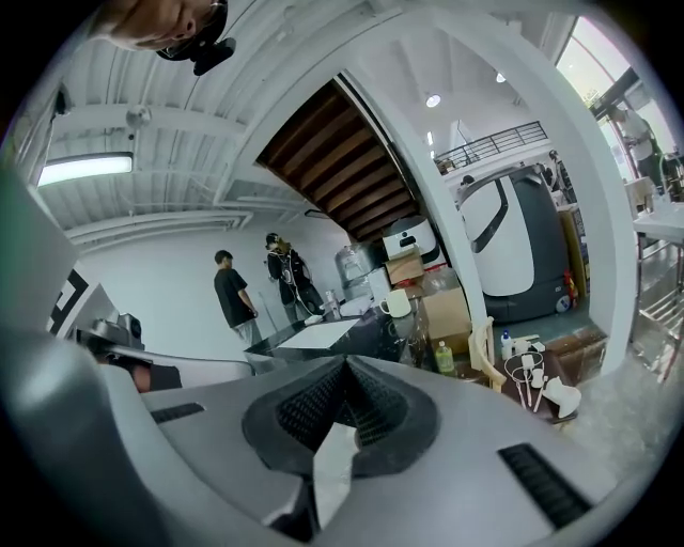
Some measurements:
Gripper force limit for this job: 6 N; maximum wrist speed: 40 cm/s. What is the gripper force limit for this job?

6 N

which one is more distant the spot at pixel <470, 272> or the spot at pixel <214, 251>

The spot at pixel <214, 251>

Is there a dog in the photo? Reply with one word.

No

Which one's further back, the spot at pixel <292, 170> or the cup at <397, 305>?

The spot at pixel <292, 170>

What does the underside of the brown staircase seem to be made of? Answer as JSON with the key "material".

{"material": "wood"}

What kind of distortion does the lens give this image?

Strong fisheye distortion

